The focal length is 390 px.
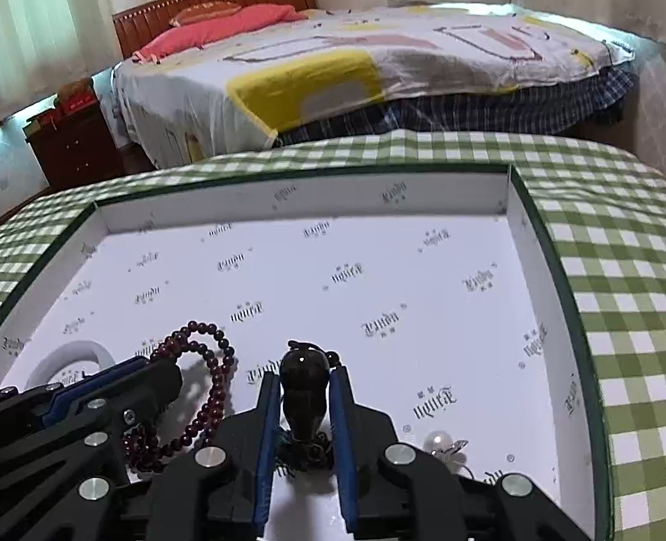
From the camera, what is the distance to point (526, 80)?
2.239ft

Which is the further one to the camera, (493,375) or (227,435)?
(493,375)

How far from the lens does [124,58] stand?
6.007 ft

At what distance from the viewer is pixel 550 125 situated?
0.82 meters

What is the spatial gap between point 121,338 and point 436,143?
0.34 m

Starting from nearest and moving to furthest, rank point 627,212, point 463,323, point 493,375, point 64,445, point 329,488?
point 64,445 < point 329,488 < point 493,375 < point 463,323 < point 627,212

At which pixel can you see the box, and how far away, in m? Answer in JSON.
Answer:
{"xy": [544, 259], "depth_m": 0.166}

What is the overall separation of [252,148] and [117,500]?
44.7 centimetres

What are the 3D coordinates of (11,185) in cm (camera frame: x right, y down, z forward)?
(-206.7, -59.2, 179.1)

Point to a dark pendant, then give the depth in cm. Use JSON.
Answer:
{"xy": [303, 382], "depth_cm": 11.3}

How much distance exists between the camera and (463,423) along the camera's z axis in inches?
5.48

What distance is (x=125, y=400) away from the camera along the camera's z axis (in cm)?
12.1

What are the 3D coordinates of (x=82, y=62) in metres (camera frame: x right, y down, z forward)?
(-1.461, -1.287, 1.679)

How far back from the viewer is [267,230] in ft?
0.86

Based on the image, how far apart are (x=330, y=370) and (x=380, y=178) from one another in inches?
6.08

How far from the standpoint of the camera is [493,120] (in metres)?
0.69

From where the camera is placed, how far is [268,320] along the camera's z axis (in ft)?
0.65

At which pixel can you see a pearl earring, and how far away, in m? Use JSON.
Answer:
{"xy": [441, 444], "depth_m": 0.122}

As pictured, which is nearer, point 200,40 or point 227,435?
point 227,435

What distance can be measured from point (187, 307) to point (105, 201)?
0.508 ft
